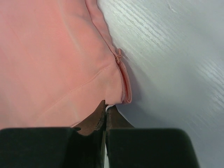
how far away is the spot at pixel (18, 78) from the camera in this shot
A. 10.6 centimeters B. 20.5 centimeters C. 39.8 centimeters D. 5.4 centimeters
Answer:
B.
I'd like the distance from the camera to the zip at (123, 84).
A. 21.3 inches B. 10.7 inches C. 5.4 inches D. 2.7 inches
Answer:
C.
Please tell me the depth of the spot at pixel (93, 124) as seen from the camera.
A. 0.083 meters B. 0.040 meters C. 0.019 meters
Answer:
A.
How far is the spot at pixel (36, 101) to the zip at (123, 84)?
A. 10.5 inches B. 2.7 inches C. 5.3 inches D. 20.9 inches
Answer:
C.
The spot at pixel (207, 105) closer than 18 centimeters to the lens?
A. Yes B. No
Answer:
A.
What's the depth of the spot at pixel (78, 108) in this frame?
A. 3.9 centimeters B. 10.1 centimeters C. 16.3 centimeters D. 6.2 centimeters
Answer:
C.
